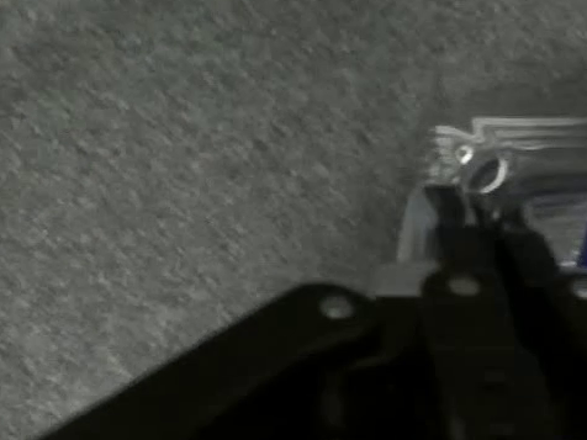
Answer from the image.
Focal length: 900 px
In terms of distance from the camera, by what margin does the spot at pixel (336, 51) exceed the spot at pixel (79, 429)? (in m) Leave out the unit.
0.133
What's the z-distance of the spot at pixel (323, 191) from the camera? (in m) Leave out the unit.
0.246
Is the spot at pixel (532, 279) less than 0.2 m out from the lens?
yes
